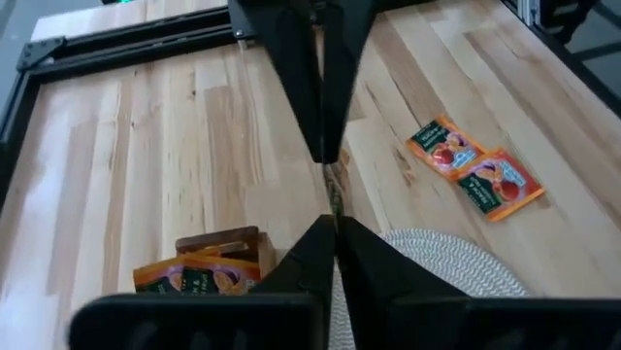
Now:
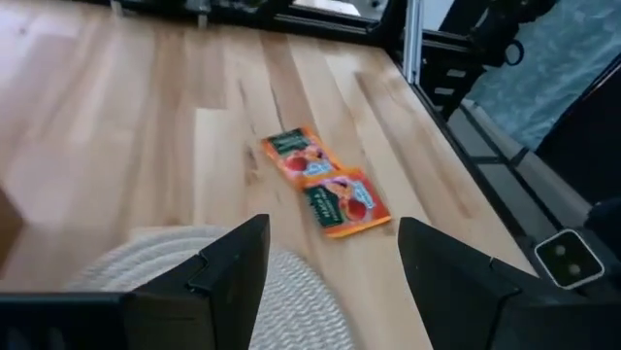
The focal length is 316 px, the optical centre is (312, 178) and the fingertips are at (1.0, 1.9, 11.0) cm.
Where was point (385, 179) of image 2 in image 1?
[528, 151]
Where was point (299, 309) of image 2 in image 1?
[486, 286]
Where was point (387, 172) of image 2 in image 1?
[528, 143]
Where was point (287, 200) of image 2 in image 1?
[445, 193]
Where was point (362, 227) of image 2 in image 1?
[518, 205]
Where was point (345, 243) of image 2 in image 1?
[506, 222]
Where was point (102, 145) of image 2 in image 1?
[289, 177]
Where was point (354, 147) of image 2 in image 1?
[489, 123]
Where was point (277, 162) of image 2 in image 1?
[426, 159]
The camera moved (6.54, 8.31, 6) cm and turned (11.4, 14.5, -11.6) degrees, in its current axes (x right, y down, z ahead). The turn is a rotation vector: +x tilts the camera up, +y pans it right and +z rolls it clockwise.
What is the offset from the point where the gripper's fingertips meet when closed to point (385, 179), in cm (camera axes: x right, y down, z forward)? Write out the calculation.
Match in image 1: (528, 151)
Lens distortion: small
With the camera's turn undone = (528, 151) rotated by (-11.4, -14.5, 11.6) degrees = (423, 245)
Parallax in y = 245 - 179 = 66 px
Pixels from centre = 245 - 178 = 67 px
Depth = (focal length * move down - pixels from centre * move ahead) / parallax = (316 * 8.31 - 67 * 6) / 66 = (2625.96 - 402) / 66 = 2223.96 / 66 = 33.7 cm
Right of the camera = (x - centre x) * depth / focal length = (385 - 312) * 33.7 / 316 = 7.8 cm
Down from the camera = (y - centre y) * depth / focal length = (179 - 178) * 33.7 / 316 = 0.1 cm
Offset = (right, down, depth) - fingertips = (7.8, 0.1, 33.7) - (1.0, 1.9, 11.0) = (6.8, -1.8, 22.7) cm
If I closed now, would that point be between the fingertips? no
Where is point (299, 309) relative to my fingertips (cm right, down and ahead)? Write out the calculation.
Match in image 1: (486, 286)
Lens distortion: small
With the camera's turn undone = (486, 286) rotated by (-11.4, -14.5, 11.6) degrees = (374, 374)
Parallax in x = 374 - 299 = 75 px
Pixels from centre = 374 - 312 = 62 px
Depth = (focal length * move right - pixels from centre * move ahead) / parallax = (316 * 6.54 - 62 * 6) / 75 = (2066.64 - 372) / 75 = 1694.64 / 75 = 22.6 cm
Right of the camera = (x - centre x) * depth / focal length = (299 - 312) * 22.6 / 316 = -0.9 cm
Down from the camera = (y - centre y) * depth / focal length = (309 - 178) * 22.6 / 316 = 9.4 cm
Offset = (right, down, depth) - fingertips = (-0.9, 9.4, 22.6) - (1.0, 1.9, 11.0) = (-1.9, 7.5, 11.6) cm
If I closed now, would that point be between the fingertips? no
